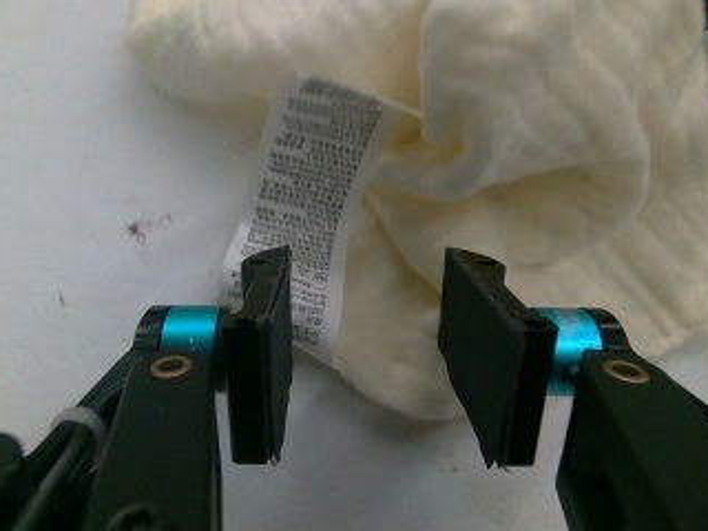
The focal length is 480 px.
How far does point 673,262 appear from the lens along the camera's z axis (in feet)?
0.47

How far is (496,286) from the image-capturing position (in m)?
0.09

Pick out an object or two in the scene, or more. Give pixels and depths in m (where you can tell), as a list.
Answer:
- white care label (315, 200): 0.117 m
- cloth (560, 167)

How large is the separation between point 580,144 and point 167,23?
11.2 cm

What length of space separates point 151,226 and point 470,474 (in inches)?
4.25

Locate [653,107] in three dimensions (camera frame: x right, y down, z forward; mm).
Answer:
(70, -37, 117)

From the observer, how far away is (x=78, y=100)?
15.6 centimetres

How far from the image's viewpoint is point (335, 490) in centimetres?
11.0

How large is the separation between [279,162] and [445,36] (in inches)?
1.86

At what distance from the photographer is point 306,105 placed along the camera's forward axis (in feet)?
0.35

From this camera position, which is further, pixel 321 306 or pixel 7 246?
pixel 7 246

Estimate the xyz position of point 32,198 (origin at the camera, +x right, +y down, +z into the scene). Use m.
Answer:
(-0.095, -0.020, 0.135)

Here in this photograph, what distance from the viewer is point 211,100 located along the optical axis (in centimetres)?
14.2

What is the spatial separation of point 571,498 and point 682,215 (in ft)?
0.34

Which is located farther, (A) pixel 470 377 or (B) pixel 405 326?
(B) pixel 405 326

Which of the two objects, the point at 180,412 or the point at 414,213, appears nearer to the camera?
the point at 180,412

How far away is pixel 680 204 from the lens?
0.14 metres

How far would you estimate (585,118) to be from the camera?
95 mm
